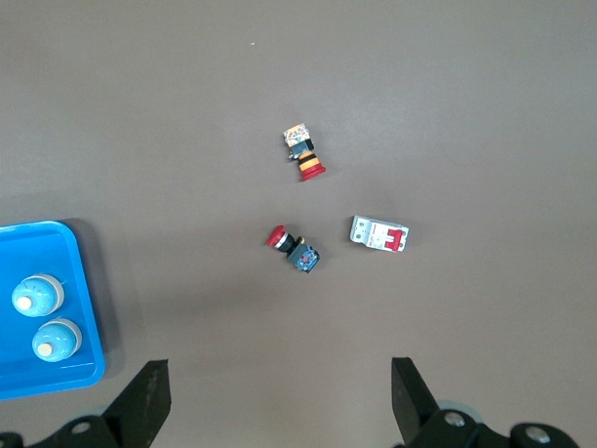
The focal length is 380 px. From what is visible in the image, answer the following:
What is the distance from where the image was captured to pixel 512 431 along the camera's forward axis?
0.098 metres

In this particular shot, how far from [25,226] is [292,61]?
1.477 feet

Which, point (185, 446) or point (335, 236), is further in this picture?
point (185, 446)

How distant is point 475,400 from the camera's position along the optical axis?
632 mm

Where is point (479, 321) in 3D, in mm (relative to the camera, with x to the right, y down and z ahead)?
(299, 161, 613)

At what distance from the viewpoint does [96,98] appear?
1.817 feet

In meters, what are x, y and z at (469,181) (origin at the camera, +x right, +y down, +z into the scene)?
(0.266, -0.067, 0.580)

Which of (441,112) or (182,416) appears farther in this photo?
(182,416)

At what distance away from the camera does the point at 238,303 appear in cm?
60.1

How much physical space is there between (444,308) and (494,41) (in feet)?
1.365

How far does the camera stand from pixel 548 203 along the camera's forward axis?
587 millimetres

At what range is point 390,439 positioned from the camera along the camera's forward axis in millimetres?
640

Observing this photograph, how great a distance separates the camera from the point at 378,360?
61.9cm

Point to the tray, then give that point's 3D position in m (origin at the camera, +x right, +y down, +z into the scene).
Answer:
(30,247), at (-0.409, 0.036, 0.579)

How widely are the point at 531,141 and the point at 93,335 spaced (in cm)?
73.3

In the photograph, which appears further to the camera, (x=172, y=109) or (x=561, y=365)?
(x=561, y=365)

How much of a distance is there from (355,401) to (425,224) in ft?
1.043

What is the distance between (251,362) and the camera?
616mm
